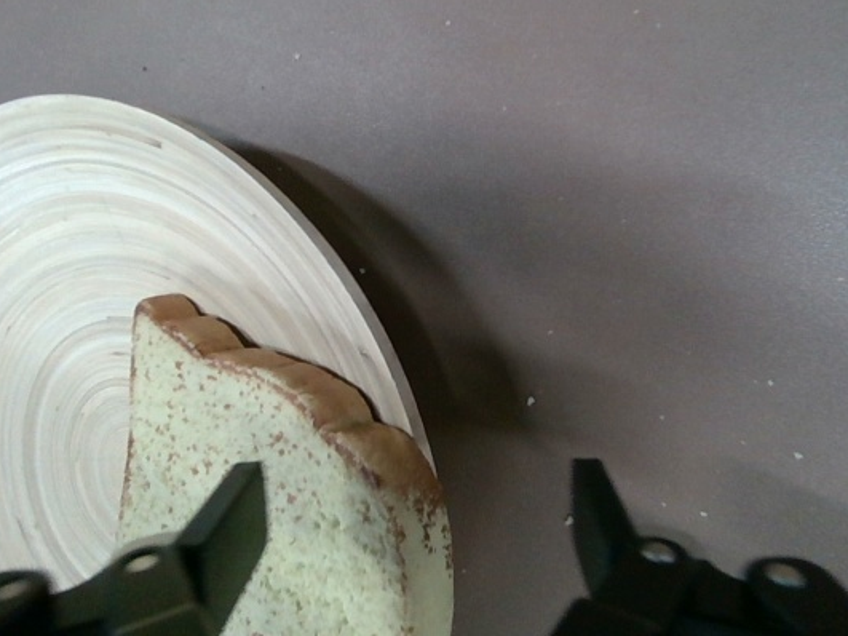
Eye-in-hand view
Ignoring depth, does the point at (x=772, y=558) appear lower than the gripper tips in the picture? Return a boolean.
true
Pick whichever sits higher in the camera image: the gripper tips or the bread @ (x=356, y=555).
the gripper tips
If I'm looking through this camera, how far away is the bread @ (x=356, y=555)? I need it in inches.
around 6.8 in
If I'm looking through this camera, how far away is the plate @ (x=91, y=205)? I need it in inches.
around 9.2 in
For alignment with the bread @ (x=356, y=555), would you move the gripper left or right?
left
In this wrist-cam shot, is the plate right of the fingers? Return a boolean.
false
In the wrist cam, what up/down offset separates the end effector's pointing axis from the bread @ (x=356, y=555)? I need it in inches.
1.0 in down
